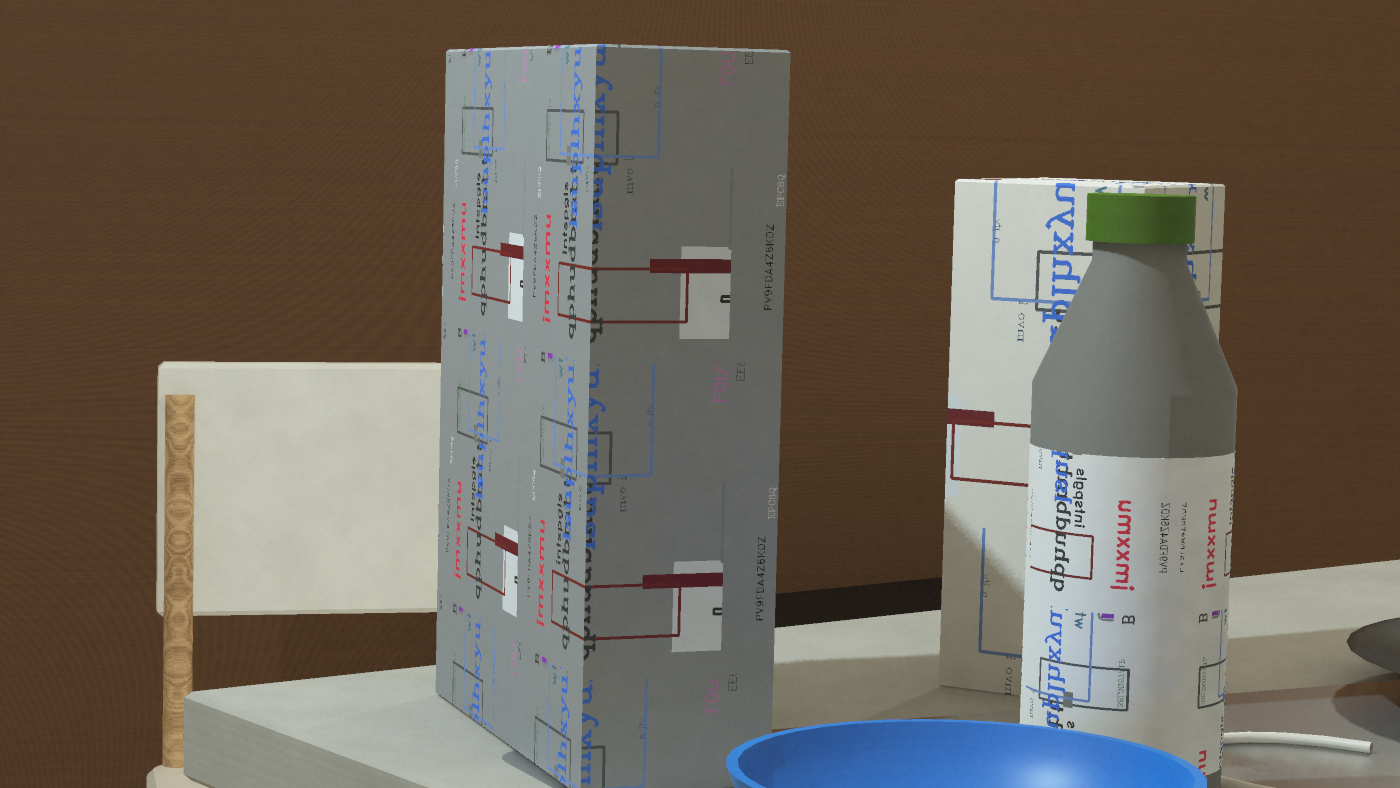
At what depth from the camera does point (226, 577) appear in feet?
9.36

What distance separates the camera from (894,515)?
374.2cm

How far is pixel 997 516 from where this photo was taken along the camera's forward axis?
997mm

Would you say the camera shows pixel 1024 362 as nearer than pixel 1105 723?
No

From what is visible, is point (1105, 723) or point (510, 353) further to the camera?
point (510, 353)

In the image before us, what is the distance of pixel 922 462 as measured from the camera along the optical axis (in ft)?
12.28

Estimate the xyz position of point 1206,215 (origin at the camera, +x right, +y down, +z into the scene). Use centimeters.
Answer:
(17.3, -6.1, 101.1)

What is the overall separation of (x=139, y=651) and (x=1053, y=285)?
2.70m

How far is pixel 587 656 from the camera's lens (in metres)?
0.83

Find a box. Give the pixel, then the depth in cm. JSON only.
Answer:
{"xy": [612, 404], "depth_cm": 82.7}

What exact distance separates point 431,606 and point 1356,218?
60.10 inches

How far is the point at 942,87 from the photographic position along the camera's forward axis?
3.70m

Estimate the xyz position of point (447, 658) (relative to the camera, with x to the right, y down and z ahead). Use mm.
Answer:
(-82, 86, 965)

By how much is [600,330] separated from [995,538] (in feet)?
0.74

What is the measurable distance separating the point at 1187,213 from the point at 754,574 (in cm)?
16.0

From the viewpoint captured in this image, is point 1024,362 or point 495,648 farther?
point 1024,362

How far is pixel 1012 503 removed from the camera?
0.99 m

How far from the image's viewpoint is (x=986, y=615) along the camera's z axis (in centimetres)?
100.1
